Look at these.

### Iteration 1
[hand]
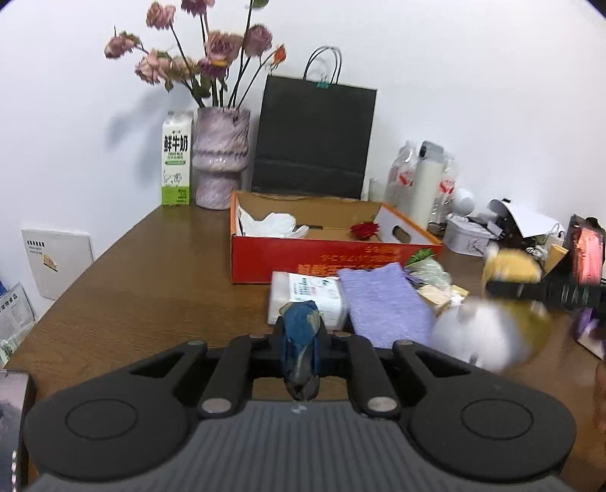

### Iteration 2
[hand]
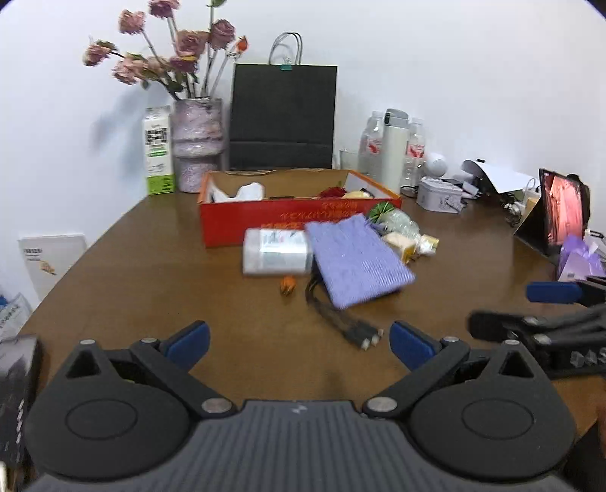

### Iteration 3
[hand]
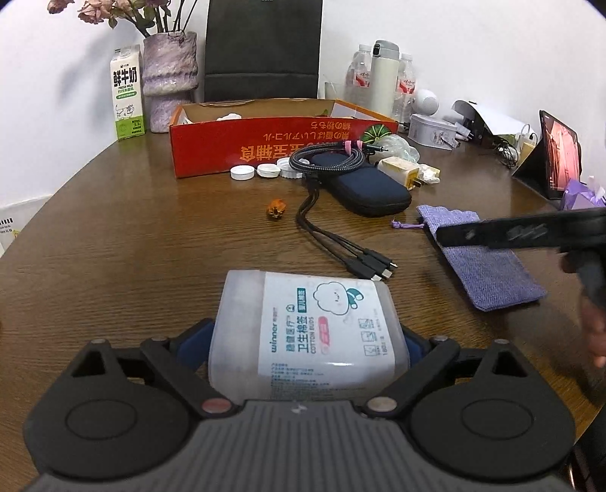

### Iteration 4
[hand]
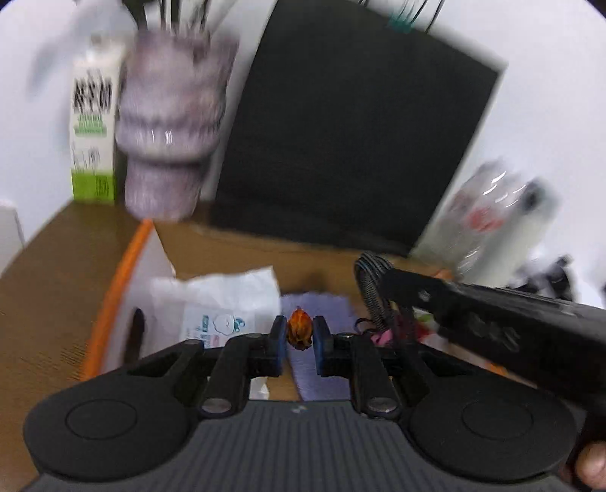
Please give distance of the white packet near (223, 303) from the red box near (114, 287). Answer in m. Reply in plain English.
From the white packet near (223, 303) to the red box near (114, 287) it is 0.092 metres.
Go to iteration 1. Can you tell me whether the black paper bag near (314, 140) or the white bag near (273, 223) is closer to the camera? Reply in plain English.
Depth-wise, of the black paper bag near (314, 140) and the white bag near (273, 223), the nearer is the white bag.
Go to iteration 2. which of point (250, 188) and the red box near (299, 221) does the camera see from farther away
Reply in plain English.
Between the red box near (299, 221) and point (250, 188), the one that lies farther from the camera is point (250, 188).
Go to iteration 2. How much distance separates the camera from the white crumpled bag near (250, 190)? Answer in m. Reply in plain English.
The distance from the camera to the white crumpled bag near (250, 190) is 0.547 metres.
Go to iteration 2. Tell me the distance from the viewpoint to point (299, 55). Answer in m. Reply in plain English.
Measured from the camera, point (299, 55) is 0.613 metres away.
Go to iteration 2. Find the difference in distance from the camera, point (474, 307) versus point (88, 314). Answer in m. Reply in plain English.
Taking point (88, 314) as the reference, point (474, 307) is farther away by 0.050 metres.
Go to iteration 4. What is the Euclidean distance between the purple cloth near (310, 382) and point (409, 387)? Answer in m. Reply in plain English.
The estimated distance from point (409, 387) to the purple cloth near (310, 382) is 0.177 metres.
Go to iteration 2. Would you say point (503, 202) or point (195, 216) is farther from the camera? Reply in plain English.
Between point (503, 202) and point (195, 216), the object deeper in the scene is point (503, 202).
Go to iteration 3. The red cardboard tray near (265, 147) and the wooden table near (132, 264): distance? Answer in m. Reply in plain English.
The estimated distance from the wooden table near (132, 264) to the red cardboard tray near (265, 147) is 0.225 metres.
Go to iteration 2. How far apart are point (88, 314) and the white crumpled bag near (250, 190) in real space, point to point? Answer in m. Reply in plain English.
Straight-line distance, point (88, 314) to the white crumpled bag near (250, 190): 0.382 metres.
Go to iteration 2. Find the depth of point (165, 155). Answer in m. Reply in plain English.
The camera's distance to point (165, 155) comes out to 0.628 metres.
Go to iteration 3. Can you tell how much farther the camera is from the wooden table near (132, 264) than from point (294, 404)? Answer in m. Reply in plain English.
Taking point (294, 404) as the reference, the wooden table near (132, 264) is farther away by 0.140 metres.
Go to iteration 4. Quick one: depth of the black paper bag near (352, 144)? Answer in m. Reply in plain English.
The black paper bag near (352, 144) lies at roughly 0.273 metres from the camera.
